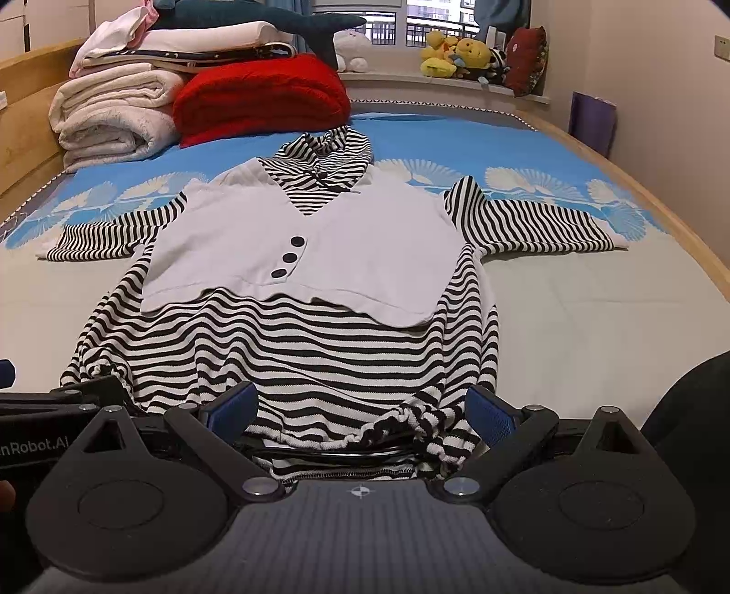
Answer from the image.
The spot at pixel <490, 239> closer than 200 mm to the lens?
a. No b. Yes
a.
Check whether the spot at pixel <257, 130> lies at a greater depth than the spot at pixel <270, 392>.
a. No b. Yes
b.
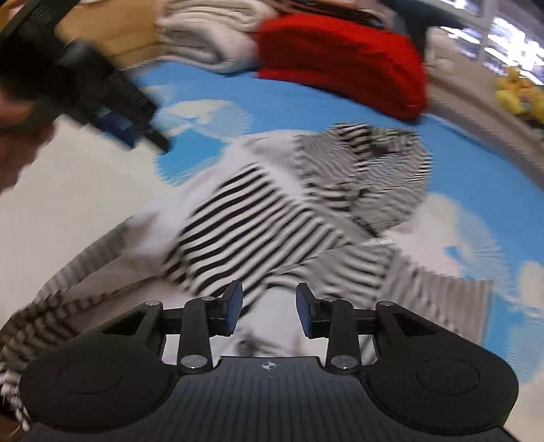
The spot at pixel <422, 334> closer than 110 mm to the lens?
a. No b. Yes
b.
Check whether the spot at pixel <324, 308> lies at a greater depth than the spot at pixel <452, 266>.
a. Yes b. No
b.
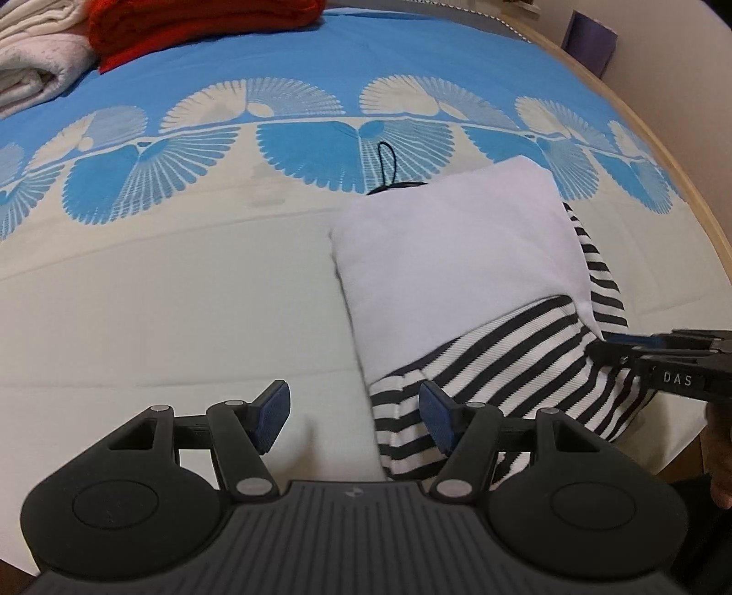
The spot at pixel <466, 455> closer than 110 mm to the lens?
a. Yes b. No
a.
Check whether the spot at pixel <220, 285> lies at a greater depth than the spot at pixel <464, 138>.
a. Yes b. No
b.
